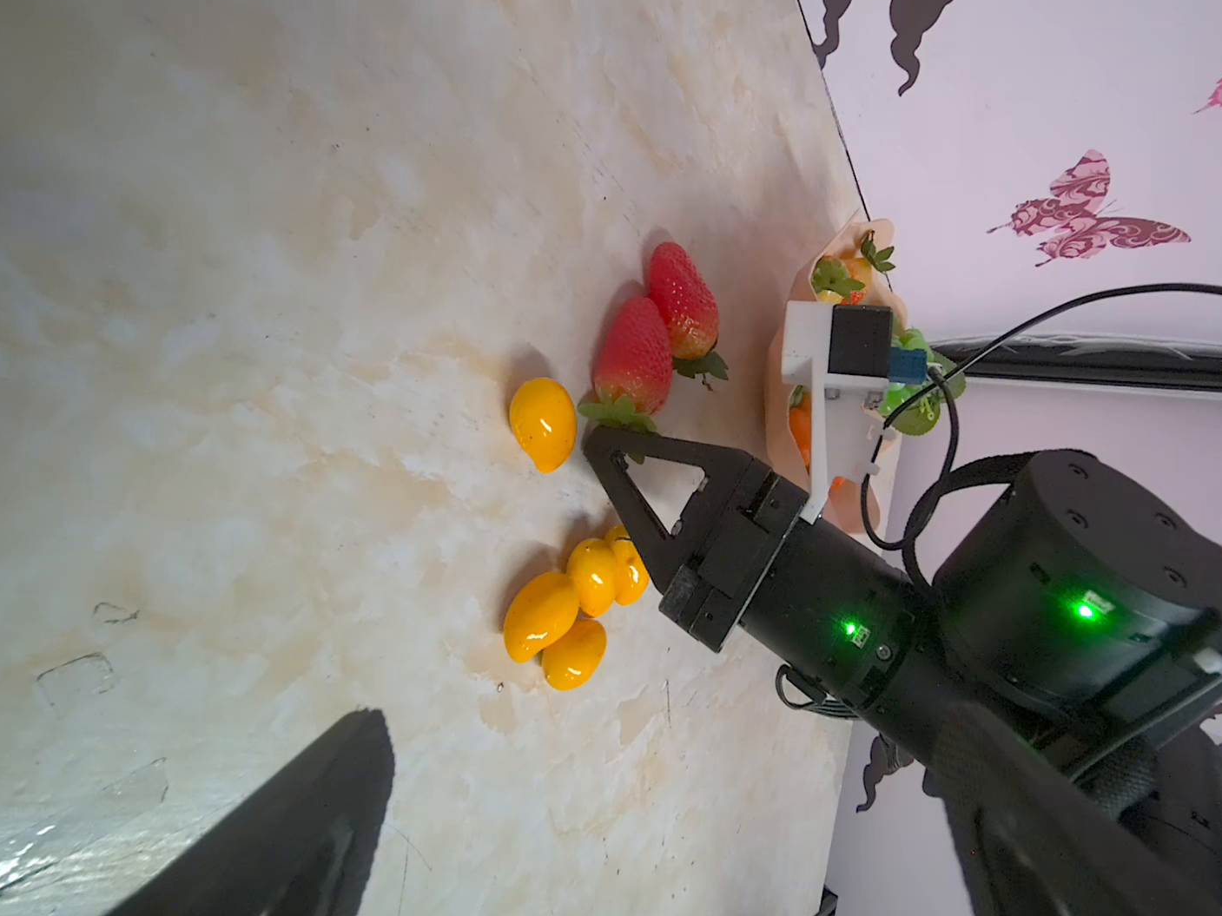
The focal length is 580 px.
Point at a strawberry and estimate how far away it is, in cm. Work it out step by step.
Pixel: (677, 283)
Edges: (663, 243), (707, 375)
Span in pixels = sqrt((707 - 663)^2 + (375 - 243)^2) = 139 px
Physical span ≈ 7.2 cm
Depth = focal length * physical span / span in pixels = 580 * 7.2 / 139 = 30.0 cm
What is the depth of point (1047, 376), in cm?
88.2
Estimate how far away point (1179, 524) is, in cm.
18.1
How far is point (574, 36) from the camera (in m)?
0.254
